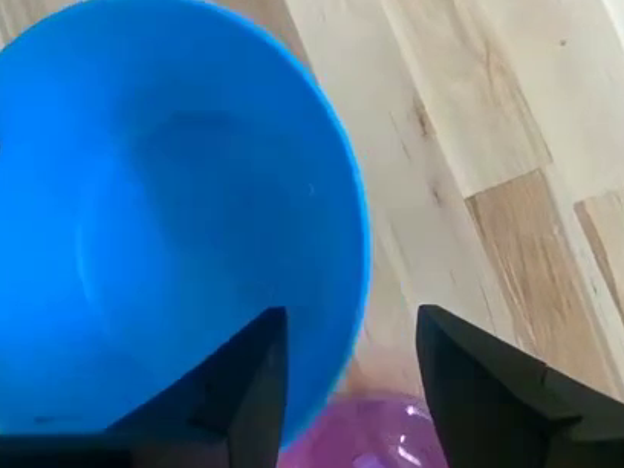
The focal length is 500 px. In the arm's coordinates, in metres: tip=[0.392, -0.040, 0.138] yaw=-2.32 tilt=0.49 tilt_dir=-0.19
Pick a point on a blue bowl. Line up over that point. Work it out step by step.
Blue bowl: at (161, 214)
Going straight down, the gripper lands at: (362, 326)
Error right in the picture ≈ -0.068 m
Error up in the picture ≈ 0.029 m
Picture right, in the arm's axes = (cos(yaw), sin(yaw)) = (cos(-2.32), sin(-2.32)) = (-0.681, -0.732)
Picture up, in the arm's axes = (-sin(yaw), cos(yaw)) = (0.732, -0.681)
Move = error right × picture right + error up × picture up = -0.068 × (-0.681, -0.732) + 0.029 × (0.732, -0.681) = (0.068, 0.030) m
Goal = tip + move = (0.392, -0.040) + (0.068, 0.030) = (0.460, -0.010) m
Length of the move = √(0.068² + 0.030²) = 0.074 m
Lined up to begin with (within 0.02 m)? 0.074 ≥ 0.02, so no
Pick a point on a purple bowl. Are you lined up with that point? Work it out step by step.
Purple bowl: at (361, 467)
Going straight down, the gripper lands at: (362, 326)
Error right in the picture ≈ -0.029 m
Error up in the picture ≈ -0.090 m
Picture right, in the arm's axes = (cos(yaw), sin(yaw)) = (cos(-2.32), sin(-2.32)) = (-0.681, -0.732)
Picture up, in the arm's axes = (-sin(yaw), cos(yaw)) = (0.732, -0.681)
Move = error right × picture right + error up × picture up = -0.029 × (-0.681, -0.732) + (-0.090) × (0.732, -0.681) = (-0.046, 0.083) m
Goal = tip + move = (0.392, -0.040) + (-0.046, 0.083) = (0.346, 0.043) m
Length of the move = √((-0.046)² + 0.083²) = 0.095 m
Lined up (within 0.02 m)? 0.095 ≥ 0.02, so no
